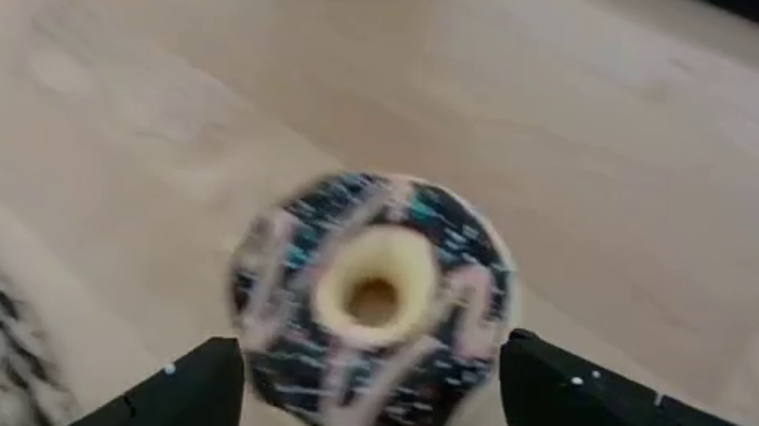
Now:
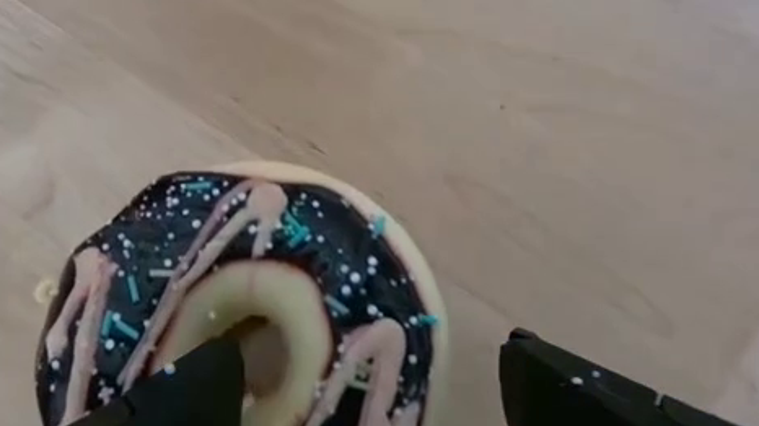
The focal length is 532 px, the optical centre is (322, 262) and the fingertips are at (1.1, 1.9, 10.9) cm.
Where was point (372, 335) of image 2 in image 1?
[470, 272]
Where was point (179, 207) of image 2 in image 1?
[342, 188]
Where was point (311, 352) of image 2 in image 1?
[425, 283]
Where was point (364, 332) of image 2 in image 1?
[464, 269]
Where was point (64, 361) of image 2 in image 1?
[258, 273]
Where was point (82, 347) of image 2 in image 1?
[273, 265]
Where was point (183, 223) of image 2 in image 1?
[344, 198]
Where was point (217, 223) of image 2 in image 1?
[366, 200]
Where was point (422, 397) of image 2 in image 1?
[502, 317]
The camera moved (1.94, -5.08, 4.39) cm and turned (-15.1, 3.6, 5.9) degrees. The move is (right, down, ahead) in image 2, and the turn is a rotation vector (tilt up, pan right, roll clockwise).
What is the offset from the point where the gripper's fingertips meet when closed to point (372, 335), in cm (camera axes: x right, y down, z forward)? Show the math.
In image 1: (470, 272)
Lens distortion: small
Corrected for the turn = (470, 272) rotated by (15.1, -3.6, -5.9) degrees = (432, 116)
Parallax in y = 116 − 335 = -219 px
Pixels from centre = 116 − 262 = -146 px
Depth = (focal length × move down − pixels from centre × move ahead) / parallax = (532 × (-5.08) − (-146) × 4.39) / (-219) = (-2702.56 − (-640.94)) / (-219) = -2061.62 / (-219) = 9.4 cm
Right of the camera = (x − centre x) × depth / focal length = (372 − 322) × 9.4 / 532 = 0.9 cm
Down from the camera = (y − centre y) × depth / focal length = (335 − 262) × 9.4 / 532 = 1.3 cm
From the fingertips = (right, down, depth) − fingertips = (0.9, 1.3, 9.4) − (1.1, 1.9, 10.9) = (-0.2, -0.6, -1.5) cm
Would the fingertips close on that exact spot? maybe
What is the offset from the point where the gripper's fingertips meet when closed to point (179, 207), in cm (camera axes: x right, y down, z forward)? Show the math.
In image 1: (342, 188)
Lens distortion: small
Corrected for the turn = (342, 188) rotated by (15.1, -3.6, -5.9) degrees = (293, 36)
Parallax in y = 36 − 207 = -171 px
Pixels from centre = 36 − 262 = -226 px
Depth = (focal length × move down − pixels from centre × move ahead) / parallax = (532 × (-5.08) − (-226) × 4.39) / (-171) = (-2702.56 − (-992.14)) / (-171) = -1710.42 / (-171) = 10.0 cm
Right of the camera = (x − centre x) × depth / focal length = (179 − 322) × 10.0 / 532 = -2.7 cm
Down from the camera = (y − centre y) × depth / focal length = (207 − 262) × 10.0 / 532 = -1.0 cm
From the fingertips = (right, down, depth) − fingertips = (-2.7, -1.0, 10.0) − (1.1, 1.9, 10.9) = (-3.8, -2.9, -0.9) cm
Would the fingertips close on that exact spot? no
